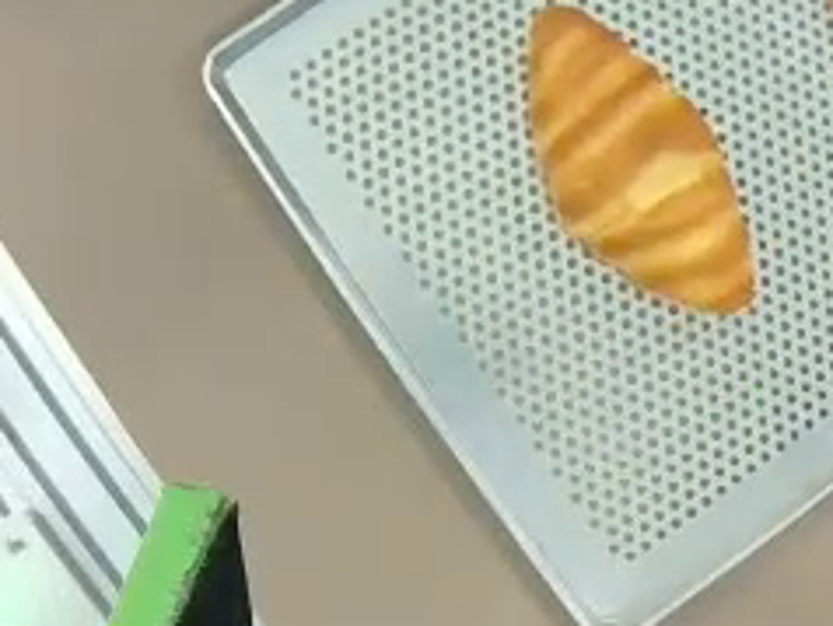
How broad is the bread at column 628, row 152?
70 mm
What length does the bread at column 628, row 152 have?
126 mm
Tell me how far it is between the perforated metal tray at column 645, row 438 and the bread at column 628, row 152.
129 mm
